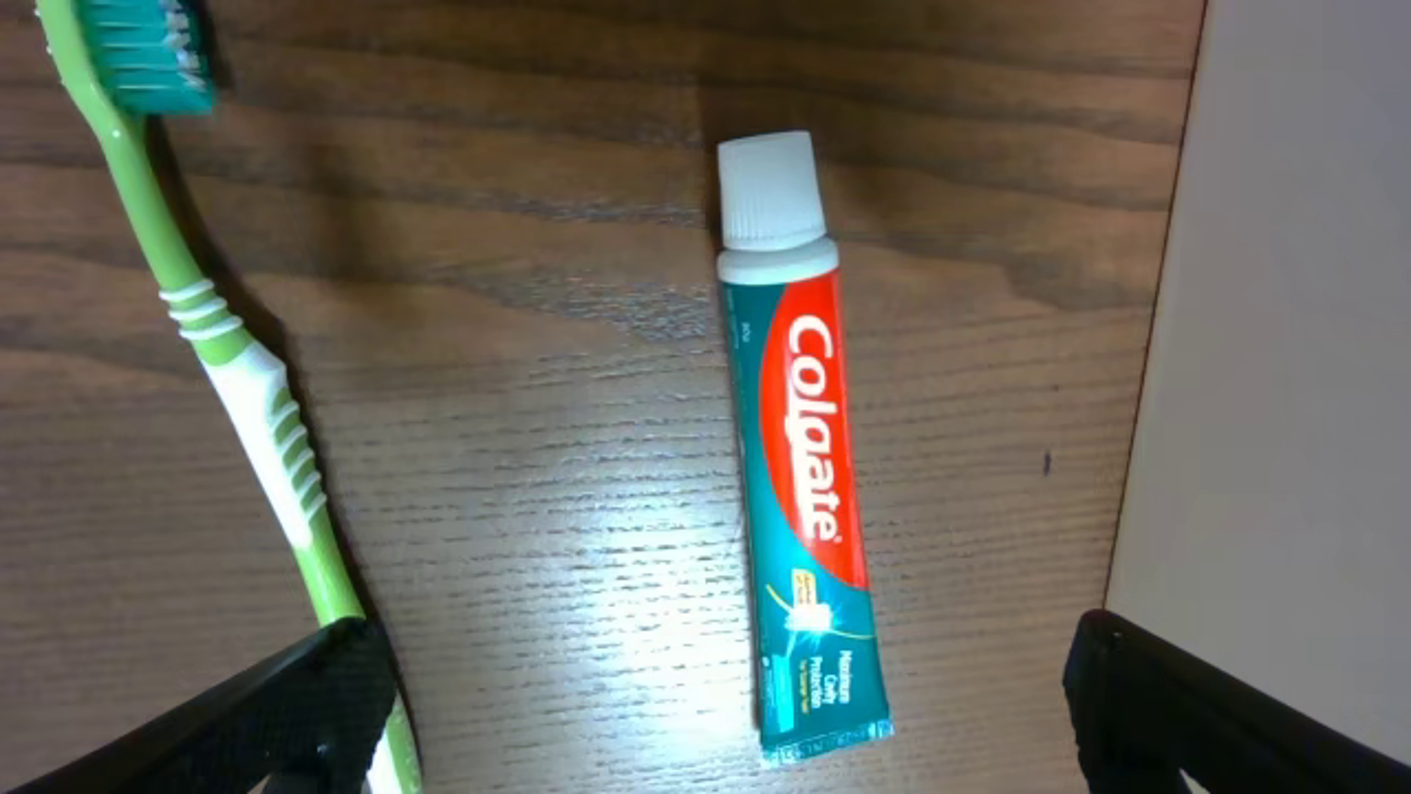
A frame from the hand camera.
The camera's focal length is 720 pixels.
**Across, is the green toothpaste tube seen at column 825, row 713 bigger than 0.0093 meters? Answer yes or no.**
Yes.

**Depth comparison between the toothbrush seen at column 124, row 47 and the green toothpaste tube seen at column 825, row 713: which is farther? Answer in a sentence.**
The green toothpaste tube lies farther out.

